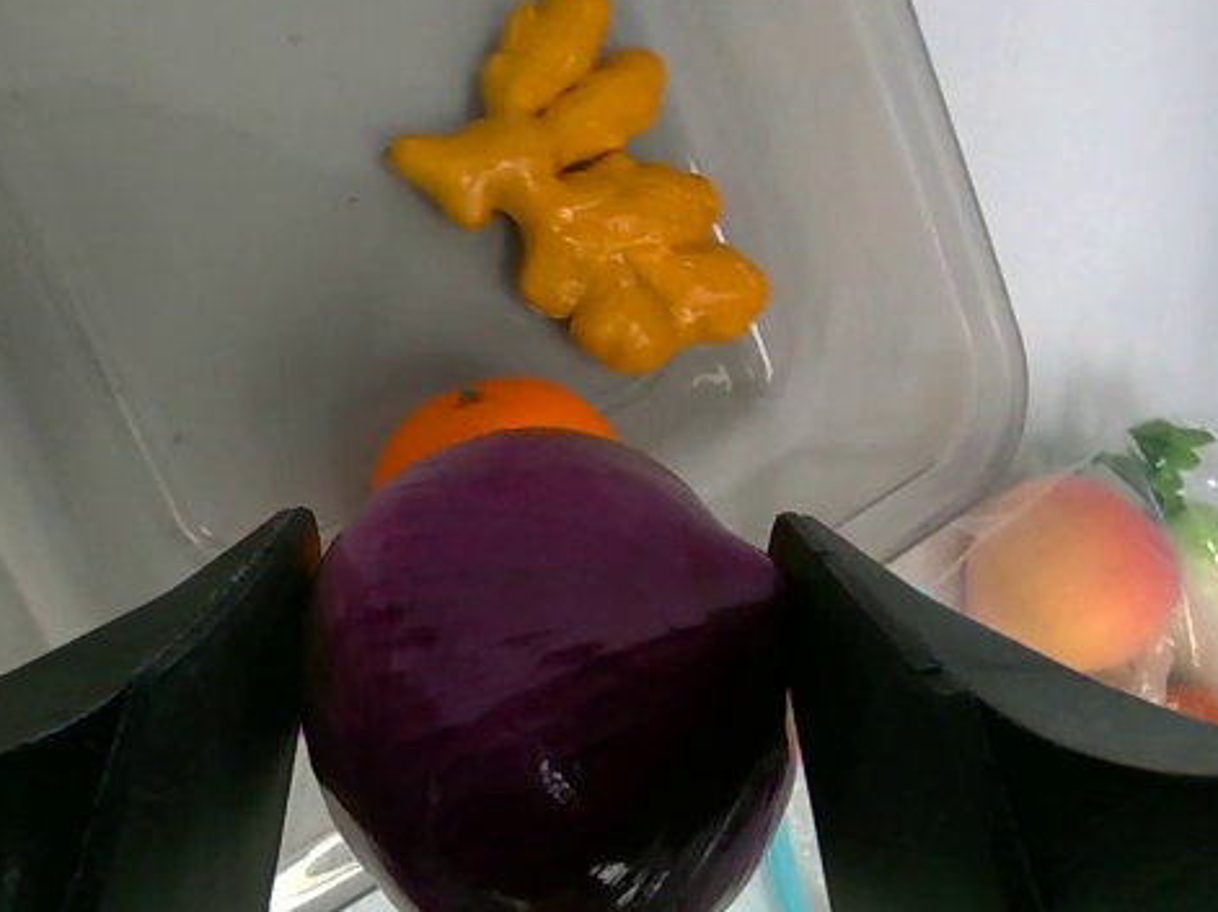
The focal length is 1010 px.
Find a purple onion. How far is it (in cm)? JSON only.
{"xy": [546, 812], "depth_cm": 10.3}
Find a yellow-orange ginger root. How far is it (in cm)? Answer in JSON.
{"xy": [580, 218], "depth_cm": 32.2}
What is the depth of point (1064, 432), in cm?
44.4
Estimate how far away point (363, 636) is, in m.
0.112
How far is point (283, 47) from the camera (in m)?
0.311
